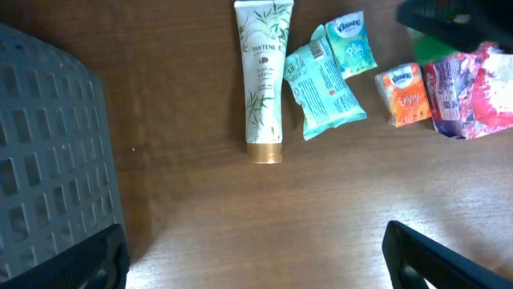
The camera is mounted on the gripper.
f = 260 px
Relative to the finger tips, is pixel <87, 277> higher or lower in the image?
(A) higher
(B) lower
B
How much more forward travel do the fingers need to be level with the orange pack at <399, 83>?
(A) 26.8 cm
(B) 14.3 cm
A
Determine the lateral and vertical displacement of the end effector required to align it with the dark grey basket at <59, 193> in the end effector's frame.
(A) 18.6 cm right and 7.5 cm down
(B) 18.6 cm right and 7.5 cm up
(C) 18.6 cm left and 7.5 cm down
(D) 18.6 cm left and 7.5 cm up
C
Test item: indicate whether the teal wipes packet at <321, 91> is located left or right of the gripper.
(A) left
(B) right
B
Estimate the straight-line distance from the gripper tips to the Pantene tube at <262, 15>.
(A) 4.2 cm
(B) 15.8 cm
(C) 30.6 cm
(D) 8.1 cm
C
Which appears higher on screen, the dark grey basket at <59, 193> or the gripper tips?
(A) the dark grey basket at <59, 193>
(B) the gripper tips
A
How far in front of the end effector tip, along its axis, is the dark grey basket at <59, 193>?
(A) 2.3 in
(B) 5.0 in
B
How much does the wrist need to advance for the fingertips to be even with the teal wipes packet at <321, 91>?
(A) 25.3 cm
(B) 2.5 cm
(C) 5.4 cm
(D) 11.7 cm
A
